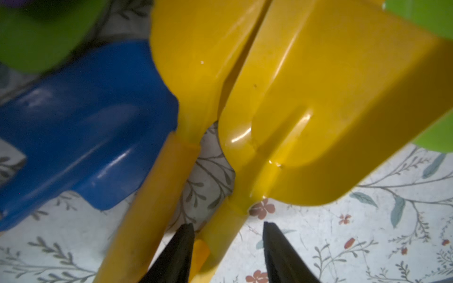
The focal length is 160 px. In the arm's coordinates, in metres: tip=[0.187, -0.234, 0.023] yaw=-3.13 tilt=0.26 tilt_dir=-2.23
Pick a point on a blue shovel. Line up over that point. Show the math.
Blue shovel: at (85, 122)
Spot straight below the gripper: (225, 230)
Offset right in the picture ≈ -0.062 m
Offset up in the picture ≈ 0.064 m
Picture right, in the arm's axes = (cos(yaw), sin(yaw)) = (cos(-3.13), sin(-3.13)) = (-1.000, -0.012)
Picture up, in the arm's axes = (-sin(yaw), cos(yaw)) = (0.012, -1.000)
Move = offset right * picture right + offset up * picture up = -0.062 * (-1.000, -0.012) + 0.064 * (0.012, -1.000) = (0.063, -0.063) m
New position = tip + move = (0.187, -0.234) + (0.063, -0.063) = (0.250, -0.297) m
Distance to move = sqrt(0.063^2 + (-0.063)^2) = 0.089 m
Lined up already (within 0.02 m)? 0.089 >= 0.02, so no
